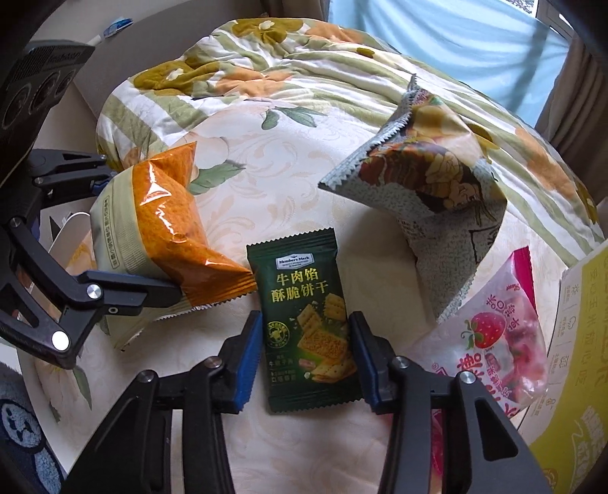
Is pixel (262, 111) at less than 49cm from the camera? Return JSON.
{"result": true}
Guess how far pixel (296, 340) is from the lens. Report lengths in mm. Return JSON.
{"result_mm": 110}
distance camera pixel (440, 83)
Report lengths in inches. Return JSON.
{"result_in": 20.0}
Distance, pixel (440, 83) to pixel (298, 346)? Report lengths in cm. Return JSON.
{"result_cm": 87.2}
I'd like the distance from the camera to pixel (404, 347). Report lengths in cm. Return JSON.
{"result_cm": 12.5}
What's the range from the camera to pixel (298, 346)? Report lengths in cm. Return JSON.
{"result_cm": 10.9}
